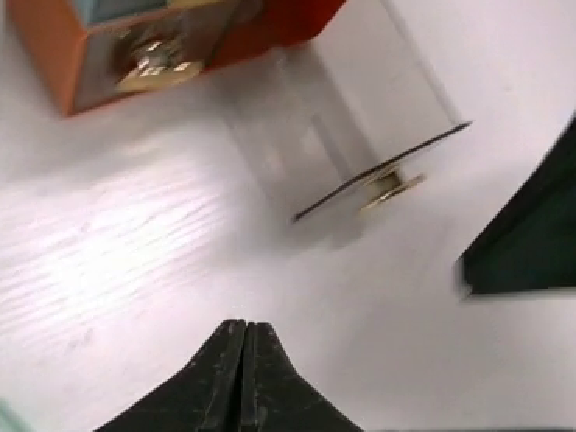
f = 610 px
- distance camera the spot at pixel column 268, row 255
No need to be exact. Answer in a sentence.
- Along the camera's viewing axis, the spot at pixel column 268, row 255 is 0.32 m out.
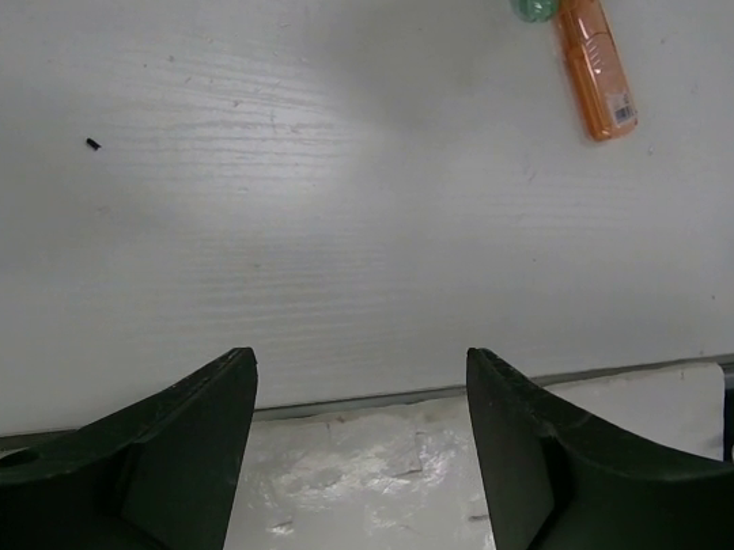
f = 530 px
- distance camera the spot at pixel column 80, row 14
No need to be exact. Answer in a sentence.
- Along the camera's viewing axis, the spot at pixel column 80, row 14 is 0.18 m out.
